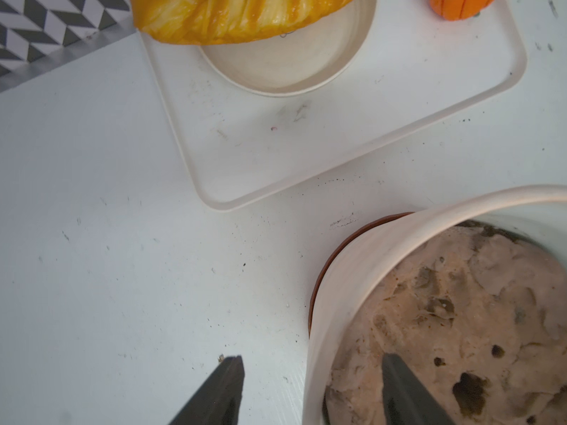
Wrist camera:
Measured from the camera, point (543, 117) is 23.7 centimeters away.
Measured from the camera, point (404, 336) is 13.4 centimeters away.
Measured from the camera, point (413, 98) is 23.9 centimeters away.
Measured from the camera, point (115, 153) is 26.9 centimeters away.
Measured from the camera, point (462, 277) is 13.3 centimeters away.
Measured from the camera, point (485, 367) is 13.0 centimeters away.
